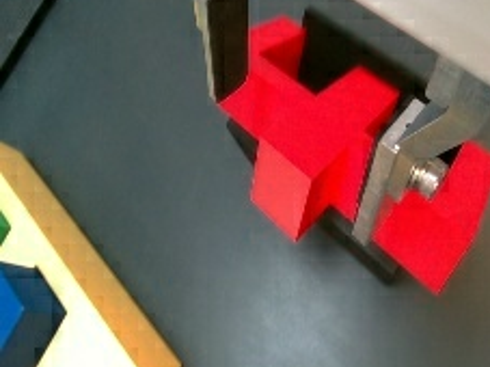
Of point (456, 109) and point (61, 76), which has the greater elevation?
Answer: point (456, 109)
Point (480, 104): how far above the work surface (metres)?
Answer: roughly 0.138 meters
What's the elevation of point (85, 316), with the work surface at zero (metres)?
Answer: roughly 0.053 meters
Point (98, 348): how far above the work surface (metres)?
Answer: roughly 0.053 meters
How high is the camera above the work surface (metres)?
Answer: roughly 0.230 meters
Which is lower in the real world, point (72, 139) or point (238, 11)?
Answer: point (72, 139)
